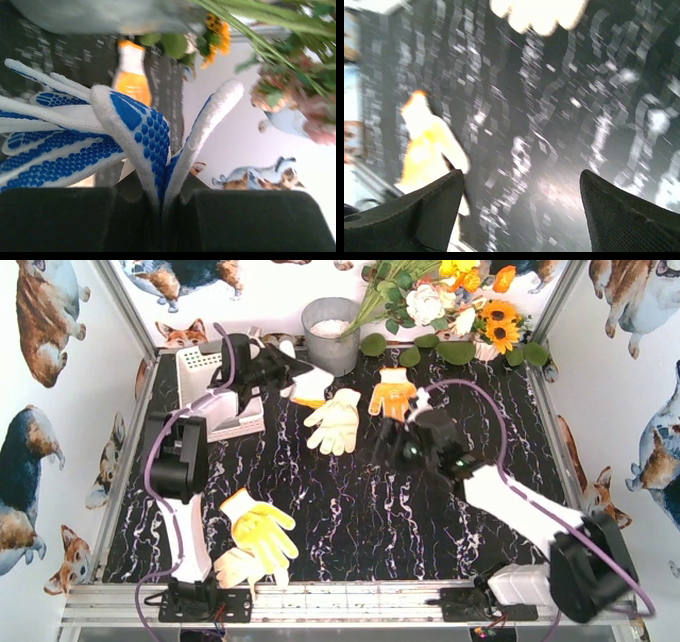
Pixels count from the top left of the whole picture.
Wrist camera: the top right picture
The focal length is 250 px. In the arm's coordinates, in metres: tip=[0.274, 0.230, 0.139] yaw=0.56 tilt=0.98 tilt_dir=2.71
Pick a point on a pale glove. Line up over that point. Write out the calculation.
Pale glove: at (541, 6)
Where the gripper would land: (601, 153)
Gap right in the picture ~ -0.067 m
Gap up in the picture ~ 0.155 m
Picture right, in the arm's axes = (cos(yaw), sin(yaw)) = (cos(0.56), sin(0.56)) = (0.847, 0.531)
Picture up, in the arm's axes = (-sin(yaw), cos(yaw)) = (-0.531, 0.847)
Move = gap right * picture right + gap up * picture up = -0.067 * (0.847, 0.531) + 0.155 * (-0.531, 0.847) = (-0.139, 0.096) m
Target = tip + move = (0.274, 0.230) + (-0.139, 0.096) = (0.135, 0.326) m
Distance to move = sqrt((-0.139)**2 + 0.096**2) = 0.169 m
Lined up already (within 0.02 m)? 0.169 >= 0.02, so no
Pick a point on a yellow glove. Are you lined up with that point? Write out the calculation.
Yellow glove: at (426, 153)
Where the gripper would land: (601, 153)
Gap right in the picture ~ -0.287 m
Gap up in the picture ~ -0.023 m
Picture right, in the arm's axes = (cos(yaw), sin(yaw)) = (cos(0.56), sin(0.56)) = (0.847, 0.531)
Picture up, in the arm's axes = (-sin(yaw), cos(yaw)) = (-0.531, 0.847)
Move = gap right * picture right + gap up * picture up = -0.287 * (0.847, 0.531) + (-0.023) * (-0.531, 0.847) = (-0.231, -0.172) m
Target = tip + move = (0.274, 0.230) + (-0.231, -0.172) = (0.043, 0.058) m
Distance to move = sqrt((-0.231)**2 + (-0.172)**2) = 0.288 m
Lined up (within 0.02 m)? 0.288 >= 0.02, so no
